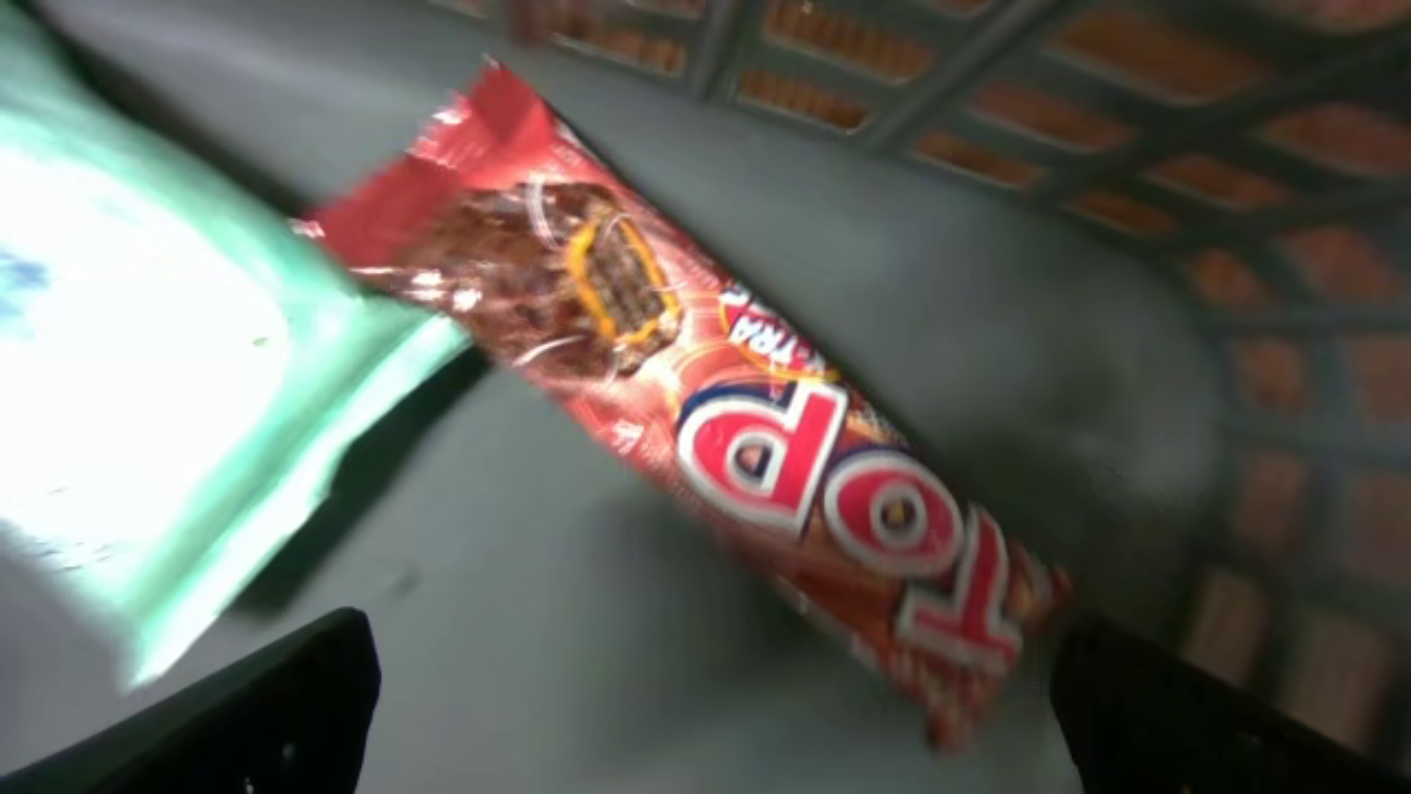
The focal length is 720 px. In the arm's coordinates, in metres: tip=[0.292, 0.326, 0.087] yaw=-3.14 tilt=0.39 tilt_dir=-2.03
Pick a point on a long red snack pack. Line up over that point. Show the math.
Long red snack pack: at (497, 230)
Going straight down, the gripper lands at: (652, 516)
Gap right in the picture ≈ -0.031 m
Gap up in the picture ≈ 0.060 m
Picture right, in the arm's axes = (cos(yaw), sin(yaw)) = (cos(-3.14), sin(-3.14)) = (-1.000, -0.002)
Picture up, in the arm's axes = (-sin(yaw), cos(yaw)) = (0.002, -1.000)
Move = gap right × picture right + gap up × picture up = -0.031 × (-1.000, -0.002) + 0.060 × (0.002, -1.000) = (0.031, -0.060) m
Goal = tip + move = (0.292, 0.326) + (0.031, -0.060) = (0.323, 0.266) m
Distance to move = √(0.031² + (-0.060)²) = 0.068 m
Lined up before moving (within 0.02 m)? 0.068 ≥ 0.02, so no
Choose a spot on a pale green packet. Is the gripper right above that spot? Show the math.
Pale green packet: at (203, 356)
Going straight down, the gripper lands at: (652, 516)
Gap right in the picture ≈ -0.080 m
Gap up in the picture ≈ 0.036 m
Picture right, in the arm's axes = (cos(yaw), sin(yaw)) = (cos(-3.14), sin(-3.14)) = (-1.000, -0.002)
Picture up, in the arm's axes = (-sin(yaw), cos(yaw)) = (0.002, -1.000)
Move = gap right × picture right + gap up × picture up = -0.080 × (-1.000, -0.002) + 0.036 × (0.002, -1.000) = (0.080, -0.036) m
Goal = tip + move = (0.292, 0.326) + (0.080, -0.036) = (0.372, 0.290) m
Distance to move = √(0.080² + (-0.036)²) = 0.088 m
Lined up (within 0.02 m)? 0.088 ≥ 0.02, so no
